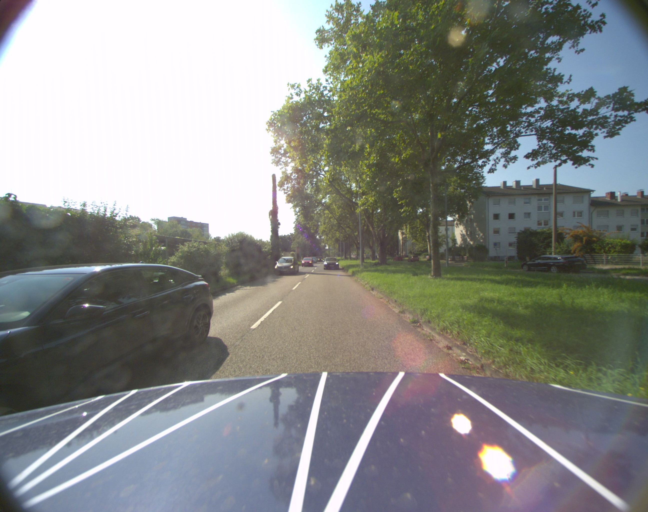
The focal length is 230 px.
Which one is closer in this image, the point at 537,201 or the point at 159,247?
the point at 159,247

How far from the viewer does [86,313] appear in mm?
2656

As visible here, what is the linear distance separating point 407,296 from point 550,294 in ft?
11.2

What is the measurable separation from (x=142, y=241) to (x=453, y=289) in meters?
10.4

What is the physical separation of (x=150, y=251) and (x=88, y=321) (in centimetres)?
668

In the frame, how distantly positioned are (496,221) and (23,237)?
5513 cm

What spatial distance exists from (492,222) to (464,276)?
4243 cm

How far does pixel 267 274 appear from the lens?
1959 cm

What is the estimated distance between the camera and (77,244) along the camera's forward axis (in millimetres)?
5556

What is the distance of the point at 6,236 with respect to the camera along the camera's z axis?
14.1ft

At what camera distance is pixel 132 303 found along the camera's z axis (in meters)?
2.83

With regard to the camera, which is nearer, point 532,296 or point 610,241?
point 532,296

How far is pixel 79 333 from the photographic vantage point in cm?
201

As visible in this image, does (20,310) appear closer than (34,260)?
Yes

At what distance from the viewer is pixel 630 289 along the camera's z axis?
637 cm

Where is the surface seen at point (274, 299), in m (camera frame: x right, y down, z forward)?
(-2.00, 1.64, 9.04)

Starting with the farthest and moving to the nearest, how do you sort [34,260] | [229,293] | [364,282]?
[364,282] > [229,293] > [34,260]

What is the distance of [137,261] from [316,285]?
7998mm

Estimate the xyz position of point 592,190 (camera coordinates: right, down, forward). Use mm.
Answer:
(48744, -12331, 41490)

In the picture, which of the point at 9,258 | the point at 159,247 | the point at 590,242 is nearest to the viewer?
the point at 9,258

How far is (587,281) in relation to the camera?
8344 millimetres

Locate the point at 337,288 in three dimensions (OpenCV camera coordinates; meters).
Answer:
(0.57, 1.38, 10.41)

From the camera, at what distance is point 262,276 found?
59.9ft
